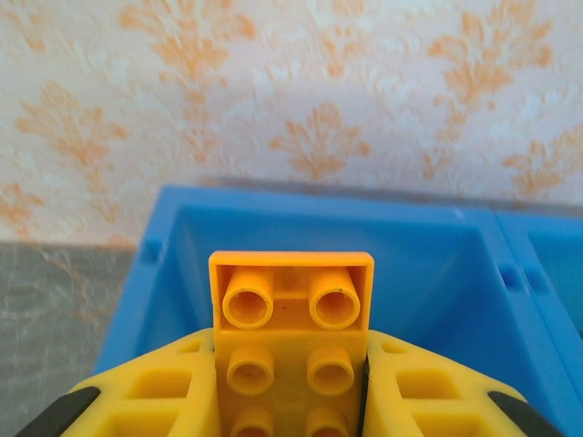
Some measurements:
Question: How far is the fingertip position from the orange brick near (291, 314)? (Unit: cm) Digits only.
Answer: 2.7

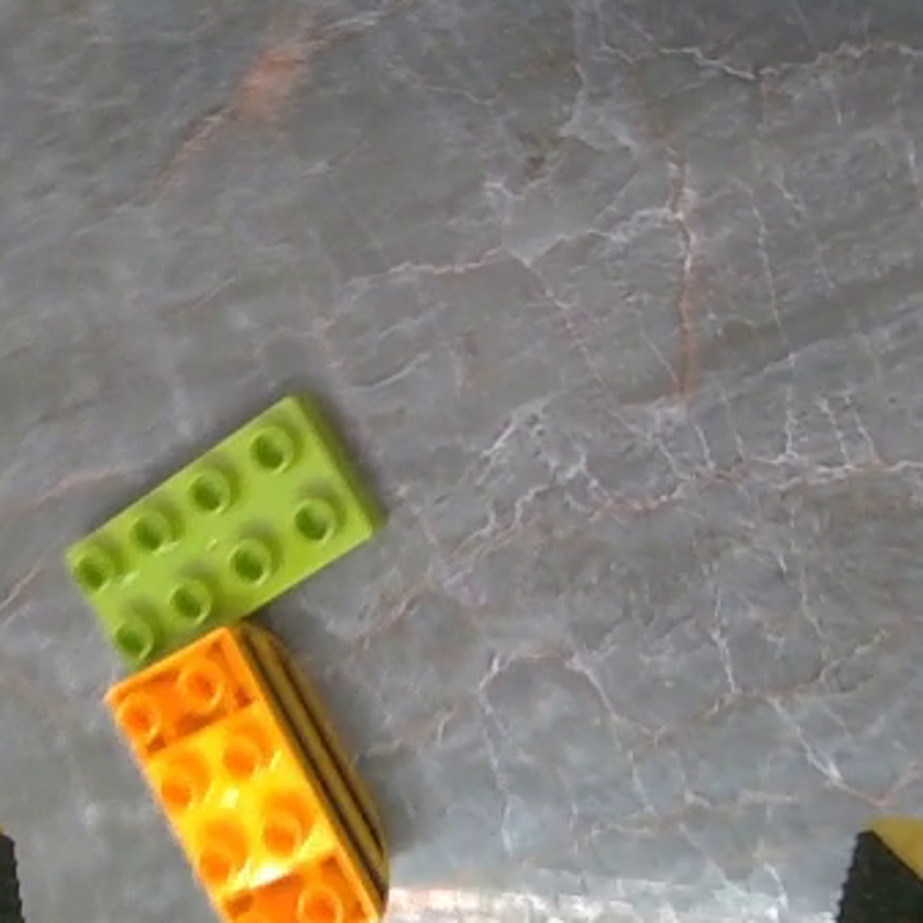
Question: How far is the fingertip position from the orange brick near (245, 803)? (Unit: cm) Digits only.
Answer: 12.3

